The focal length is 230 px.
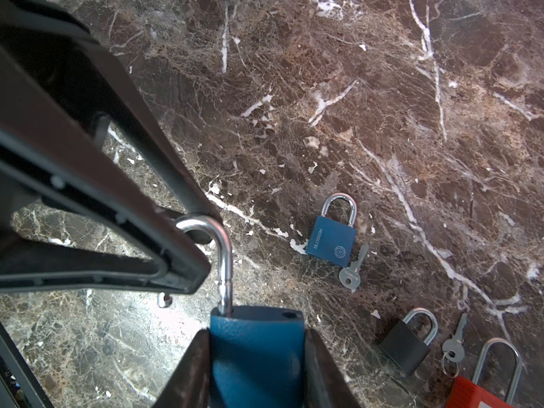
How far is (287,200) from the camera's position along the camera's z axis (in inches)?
8.98

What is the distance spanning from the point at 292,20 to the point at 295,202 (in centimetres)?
20.2

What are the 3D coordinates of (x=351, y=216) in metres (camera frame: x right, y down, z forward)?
(0.072, 0.012, 0.217)

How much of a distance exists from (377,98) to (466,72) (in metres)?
0.099

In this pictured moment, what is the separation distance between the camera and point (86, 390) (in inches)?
7.22

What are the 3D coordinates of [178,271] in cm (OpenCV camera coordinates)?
(-3.1, 2.1, 7.3)

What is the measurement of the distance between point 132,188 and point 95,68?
1.93 inches

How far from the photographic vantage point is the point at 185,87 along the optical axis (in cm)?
25.0

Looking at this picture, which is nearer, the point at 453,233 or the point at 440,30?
the point at 453,233

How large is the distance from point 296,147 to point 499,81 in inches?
8.79

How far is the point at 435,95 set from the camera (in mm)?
258

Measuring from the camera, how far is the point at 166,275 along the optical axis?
0.237ft

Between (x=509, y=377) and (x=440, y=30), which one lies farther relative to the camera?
(x=440, y=30)

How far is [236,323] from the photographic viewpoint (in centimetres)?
8.2

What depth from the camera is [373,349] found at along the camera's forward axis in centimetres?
20.3

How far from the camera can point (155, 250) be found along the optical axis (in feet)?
0.222

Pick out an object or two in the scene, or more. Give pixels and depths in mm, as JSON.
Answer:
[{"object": "blue padlock", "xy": [254, 360], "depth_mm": 80}]

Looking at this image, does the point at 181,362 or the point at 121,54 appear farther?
the point at 121,54
